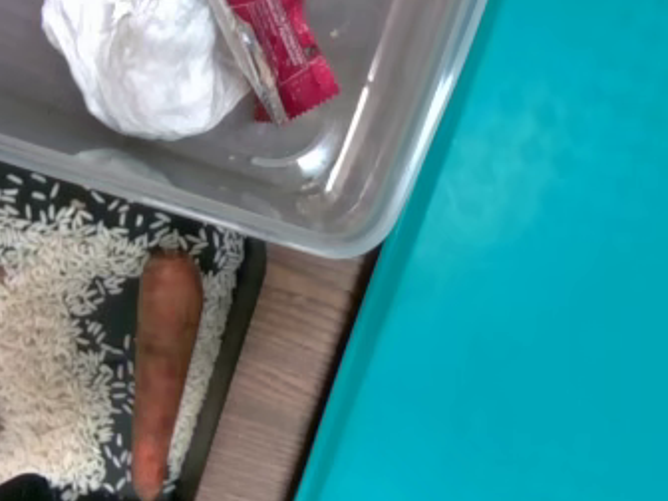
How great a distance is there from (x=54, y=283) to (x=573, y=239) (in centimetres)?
24.6

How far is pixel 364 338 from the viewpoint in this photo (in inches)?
12.30

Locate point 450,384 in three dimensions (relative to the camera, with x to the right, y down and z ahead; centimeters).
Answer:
(5.9, 6.8, 32.3)

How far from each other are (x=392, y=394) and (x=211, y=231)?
11.9 cm

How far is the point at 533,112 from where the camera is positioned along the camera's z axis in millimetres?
306

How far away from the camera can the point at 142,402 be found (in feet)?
0.952

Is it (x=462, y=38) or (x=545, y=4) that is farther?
(x=545, y=4)

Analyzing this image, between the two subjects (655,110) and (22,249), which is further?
(655,110)

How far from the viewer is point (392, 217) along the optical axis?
20.2cm

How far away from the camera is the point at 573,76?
1.004 ft

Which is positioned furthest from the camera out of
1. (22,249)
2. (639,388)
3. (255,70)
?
(639,388)

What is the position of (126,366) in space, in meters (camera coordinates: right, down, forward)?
(-0.096, 0.055, 0.304)

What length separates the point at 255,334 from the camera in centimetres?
31.1

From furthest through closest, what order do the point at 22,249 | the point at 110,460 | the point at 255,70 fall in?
the point at 110,460
the point at 22,249
the point at 255,70

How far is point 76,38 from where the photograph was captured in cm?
25.3

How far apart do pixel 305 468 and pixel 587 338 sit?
0.159m

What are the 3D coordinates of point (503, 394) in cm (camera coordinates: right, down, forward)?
(8.8, 7.5, 32.7)

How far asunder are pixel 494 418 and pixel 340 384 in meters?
0.085

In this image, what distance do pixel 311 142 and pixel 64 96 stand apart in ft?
0.341

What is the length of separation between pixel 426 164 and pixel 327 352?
0.103 metres

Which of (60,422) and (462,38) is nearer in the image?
(462,38)

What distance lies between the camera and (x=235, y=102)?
27.2 centimetres

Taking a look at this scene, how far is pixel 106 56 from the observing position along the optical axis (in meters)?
0.253
